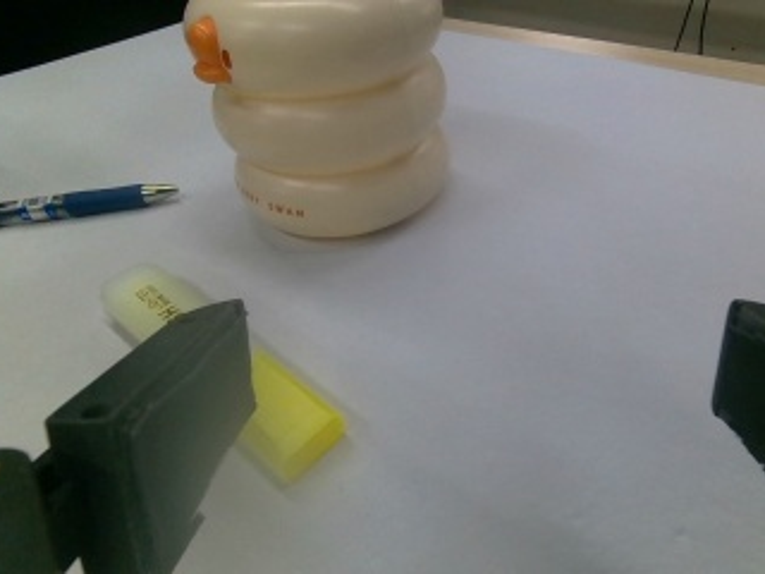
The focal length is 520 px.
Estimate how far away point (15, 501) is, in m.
0.05
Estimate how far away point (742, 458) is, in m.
0.15
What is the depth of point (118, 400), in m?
0.06
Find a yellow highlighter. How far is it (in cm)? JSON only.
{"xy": [292, 422], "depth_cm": 14.8}
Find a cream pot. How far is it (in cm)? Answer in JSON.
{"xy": [328, 113], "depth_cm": 19.3}
